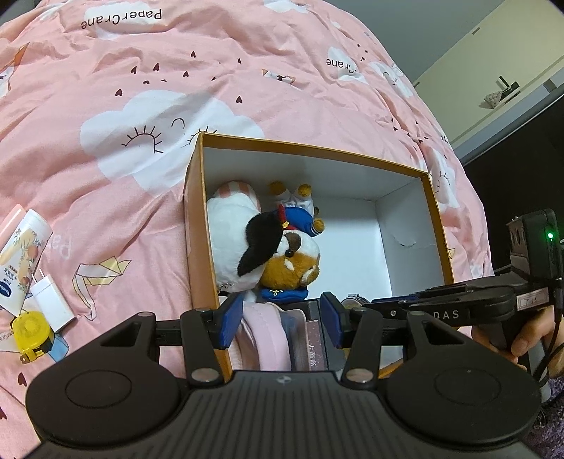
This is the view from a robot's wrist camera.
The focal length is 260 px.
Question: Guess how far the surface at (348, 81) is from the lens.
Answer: 58.0 cm

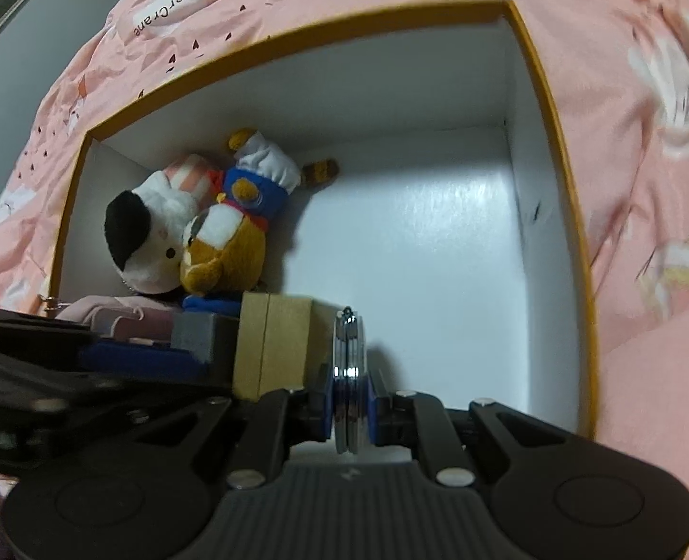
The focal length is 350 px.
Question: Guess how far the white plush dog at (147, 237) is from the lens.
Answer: 21.4 cm

